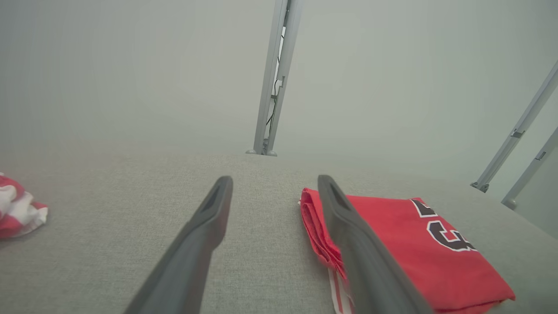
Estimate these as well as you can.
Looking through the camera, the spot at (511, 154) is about 0.854 m away.
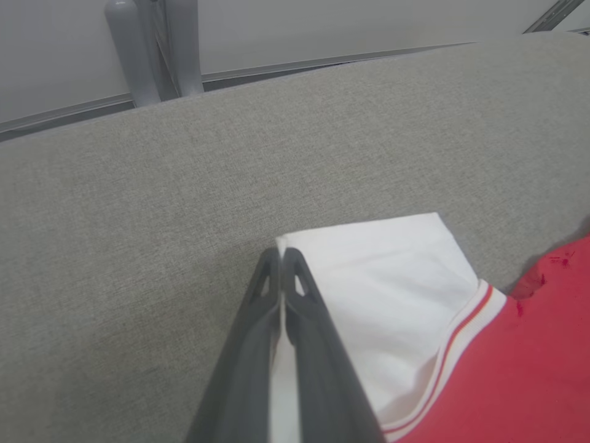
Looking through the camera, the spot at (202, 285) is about 0.135 m away.
